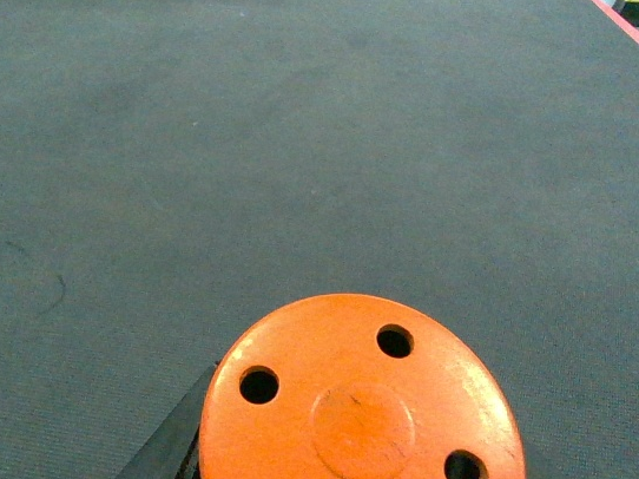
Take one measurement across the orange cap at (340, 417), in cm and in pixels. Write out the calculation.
Physical size ≈ 4.5 cm
Edge pixels: (203, 417), (513, 417)
Size in pixels = 513 - 203 = 310 px
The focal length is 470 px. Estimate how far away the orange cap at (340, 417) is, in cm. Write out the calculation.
Distance from the camera = focal length * physical size / size in pixels = 470 * 4.5 / 310 = 6.8 cm
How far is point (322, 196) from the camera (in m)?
0.42
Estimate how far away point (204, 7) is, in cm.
85.2
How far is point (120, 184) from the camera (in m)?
0.43
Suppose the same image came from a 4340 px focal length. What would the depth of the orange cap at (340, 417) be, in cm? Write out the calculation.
Distance from the camera = focal length * physical size / size in pixels = 4340 * 4.5 / 310 = 63.0 cm
